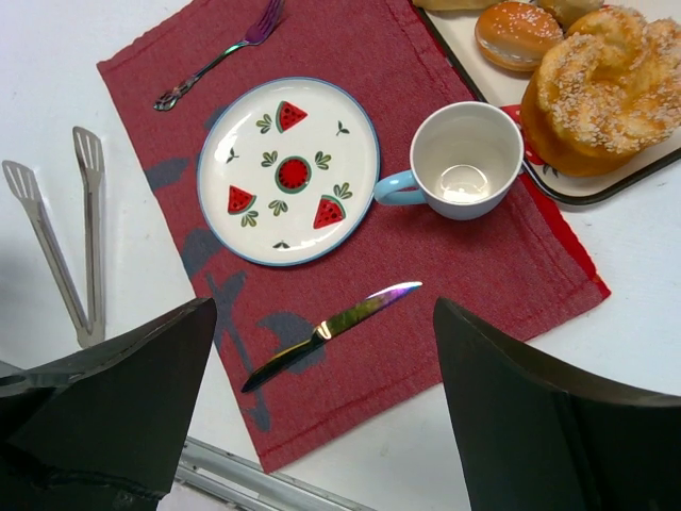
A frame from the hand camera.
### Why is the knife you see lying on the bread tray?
The knife isn't on the bread tray; it's lying on the red cloth.

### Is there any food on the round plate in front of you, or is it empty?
The plate is empty, with only printed decorations on it.

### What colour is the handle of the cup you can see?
Light blue

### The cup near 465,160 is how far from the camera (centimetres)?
38.5cm

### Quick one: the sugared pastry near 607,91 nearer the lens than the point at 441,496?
yes

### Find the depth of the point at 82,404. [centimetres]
7.3cm

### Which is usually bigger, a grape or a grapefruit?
A grapefruit

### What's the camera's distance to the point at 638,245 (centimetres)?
37.0cm

